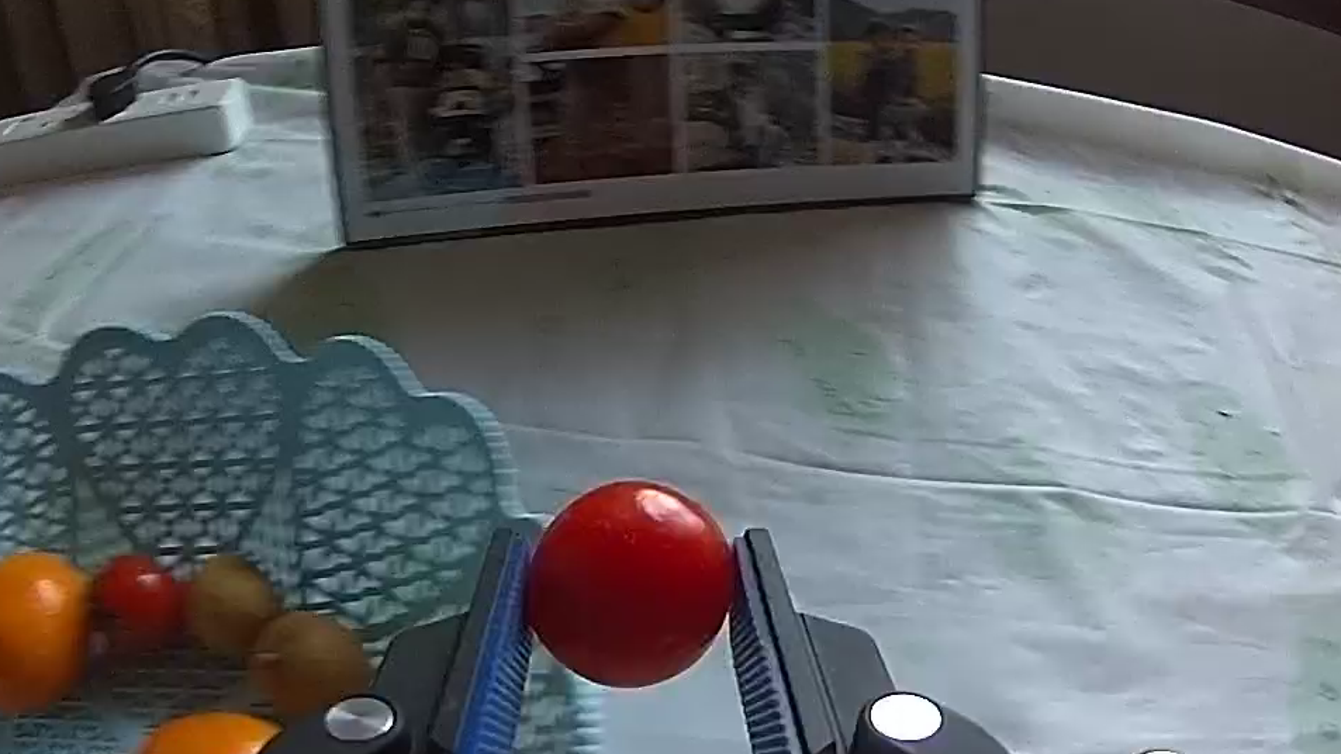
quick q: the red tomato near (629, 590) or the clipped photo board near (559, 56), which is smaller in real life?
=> red tomato
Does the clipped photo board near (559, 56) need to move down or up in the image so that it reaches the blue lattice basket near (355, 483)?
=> down
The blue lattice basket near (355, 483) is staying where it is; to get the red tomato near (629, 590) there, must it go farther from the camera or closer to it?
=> farther
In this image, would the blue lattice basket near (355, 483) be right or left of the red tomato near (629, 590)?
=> left
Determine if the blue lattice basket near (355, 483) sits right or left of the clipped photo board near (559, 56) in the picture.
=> left
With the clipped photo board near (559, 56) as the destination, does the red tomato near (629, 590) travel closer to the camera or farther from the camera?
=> farther
